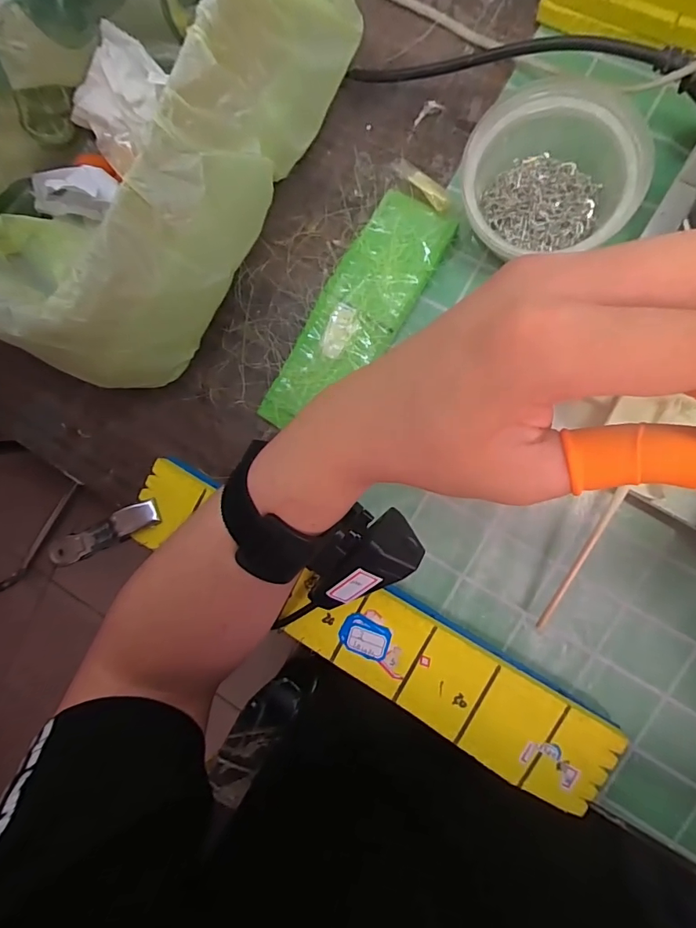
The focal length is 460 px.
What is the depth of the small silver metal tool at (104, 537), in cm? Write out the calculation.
Opposite edges: (50, 559), (157, 508)
Actual size parallel to the image plane: about 9.1 cm
Size in the image = sqrt((157 - 50)^2 + (559 - 508)^2) = 119 px
Distance from the camera = focal length * actual size / size in the image = 460 * 9.1 / 119 = 35.2 cm
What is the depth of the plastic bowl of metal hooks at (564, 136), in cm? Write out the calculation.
Opposite edges: (459, 166), (654, 166)
Actual size parallel to the image plane: about 12.0 cm
Size in the image = 654 - 459 = 195 px
Distance from the camera = focal length * actual size / size in the image = 460 * 12.0 / 195 = 28.3 cm
